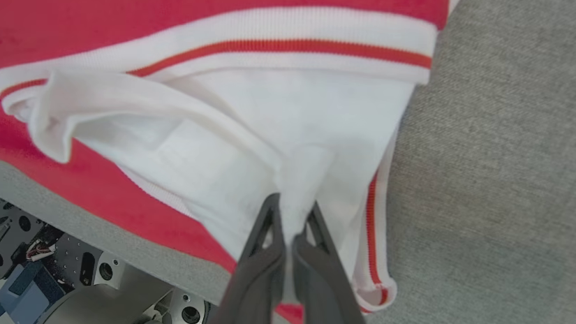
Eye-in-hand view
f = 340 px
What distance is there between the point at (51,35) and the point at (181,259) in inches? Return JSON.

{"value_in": 5.3}

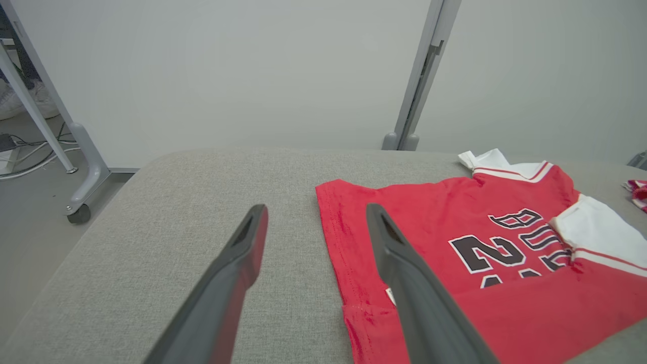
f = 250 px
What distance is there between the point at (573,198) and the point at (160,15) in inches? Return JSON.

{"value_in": 33.5}

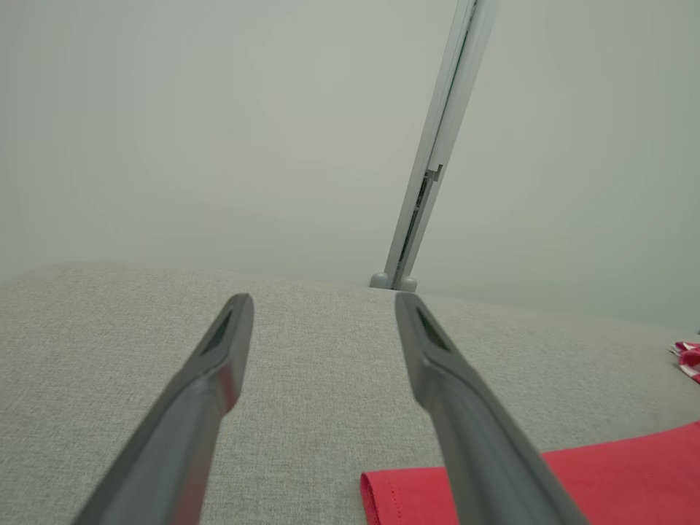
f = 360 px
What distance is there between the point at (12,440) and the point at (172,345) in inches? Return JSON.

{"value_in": 4.8}

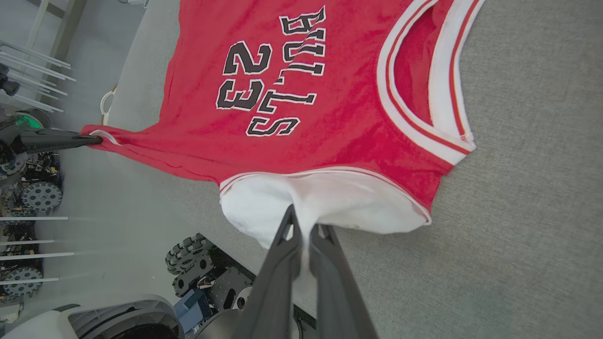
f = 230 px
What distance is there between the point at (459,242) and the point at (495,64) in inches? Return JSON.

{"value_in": 5.9}

